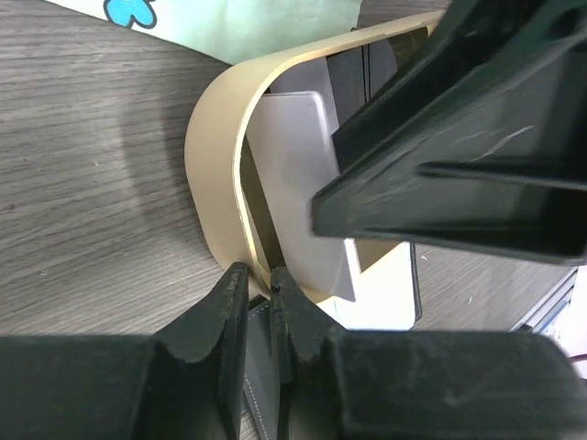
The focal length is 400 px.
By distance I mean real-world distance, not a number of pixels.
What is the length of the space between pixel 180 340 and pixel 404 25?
0.518 ft

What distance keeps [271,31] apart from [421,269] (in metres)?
0.22

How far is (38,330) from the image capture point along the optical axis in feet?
0.44

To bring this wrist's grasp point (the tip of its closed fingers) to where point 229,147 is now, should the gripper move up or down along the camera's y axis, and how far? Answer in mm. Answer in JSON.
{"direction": "up", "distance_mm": 41}

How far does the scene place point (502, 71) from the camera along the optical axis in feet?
0.35

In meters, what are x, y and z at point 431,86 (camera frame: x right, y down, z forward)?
(0.048, -0.047, 0.142)

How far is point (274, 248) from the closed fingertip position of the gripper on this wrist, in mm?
32

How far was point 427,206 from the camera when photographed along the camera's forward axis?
12.5 cm

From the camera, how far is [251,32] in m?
0.16

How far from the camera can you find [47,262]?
0.429ft

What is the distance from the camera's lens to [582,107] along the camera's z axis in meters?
0.12

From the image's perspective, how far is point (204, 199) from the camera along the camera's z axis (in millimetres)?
142

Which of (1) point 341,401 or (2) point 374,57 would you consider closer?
(1) point 341,401

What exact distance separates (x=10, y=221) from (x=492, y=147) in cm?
15.0

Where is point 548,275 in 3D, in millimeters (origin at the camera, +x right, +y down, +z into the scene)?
(357, 78, 580)

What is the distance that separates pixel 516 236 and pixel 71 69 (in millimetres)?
152

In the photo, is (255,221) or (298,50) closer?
(298,50)

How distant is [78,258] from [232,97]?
0.261 ft

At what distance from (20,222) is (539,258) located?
0.16m

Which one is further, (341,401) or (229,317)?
(229,317)

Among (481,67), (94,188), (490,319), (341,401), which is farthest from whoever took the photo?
(490,319)

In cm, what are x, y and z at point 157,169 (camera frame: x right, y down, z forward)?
(-5.3, -2.0, 15.0)

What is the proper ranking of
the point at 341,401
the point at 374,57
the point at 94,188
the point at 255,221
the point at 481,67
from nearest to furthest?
the point at 341,401, the point at 481,67, the point at 94,188, the point at 255,221, the point at 374,57

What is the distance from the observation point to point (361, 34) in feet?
0.51

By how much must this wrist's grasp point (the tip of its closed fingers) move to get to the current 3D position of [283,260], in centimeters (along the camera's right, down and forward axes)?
(0.9, 0.0, 3.5)

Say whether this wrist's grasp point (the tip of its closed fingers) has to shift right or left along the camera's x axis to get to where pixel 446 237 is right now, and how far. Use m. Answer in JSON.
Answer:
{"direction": "right", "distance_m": 0.061}

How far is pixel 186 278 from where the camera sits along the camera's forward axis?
0.563 ft
